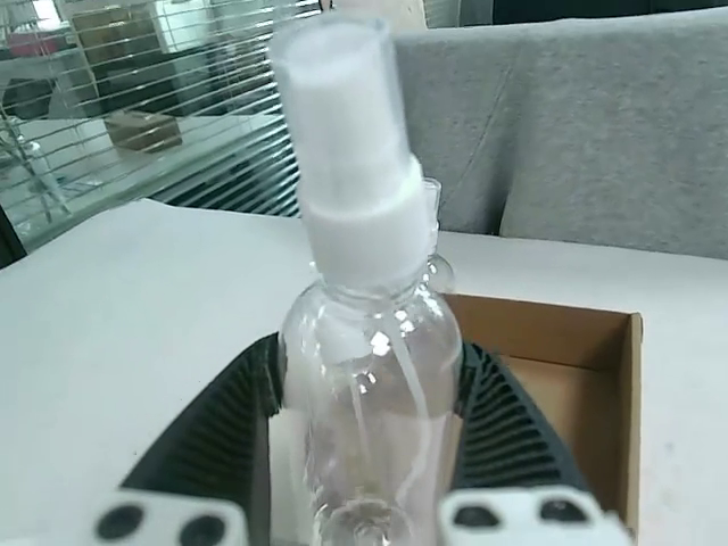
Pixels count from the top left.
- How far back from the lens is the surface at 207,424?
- It's roughly 9.5 cm from the lens.
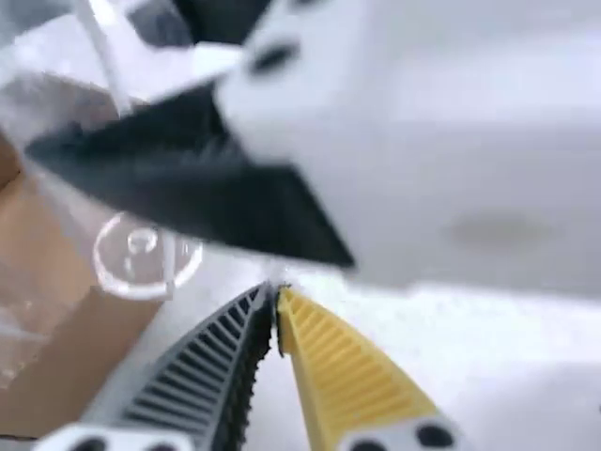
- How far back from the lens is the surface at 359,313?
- It's roughly 20.4 cm from the lens.
